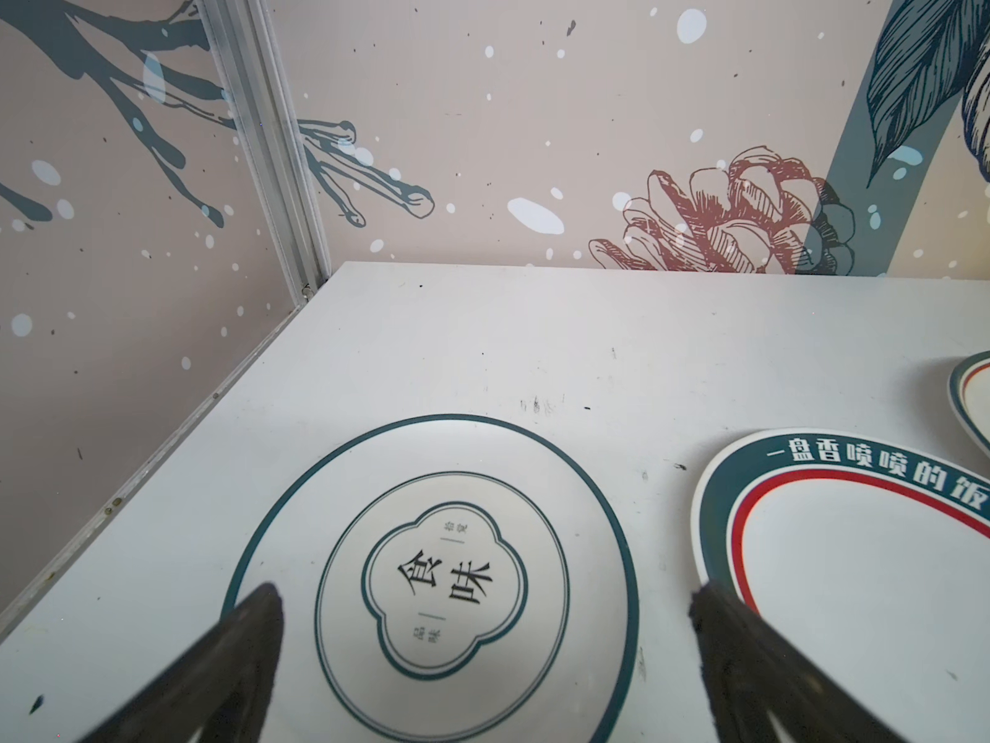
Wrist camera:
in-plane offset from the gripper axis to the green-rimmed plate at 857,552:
right: 7 in, then down: 3 in
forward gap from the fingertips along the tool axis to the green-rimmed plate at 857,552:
3 in
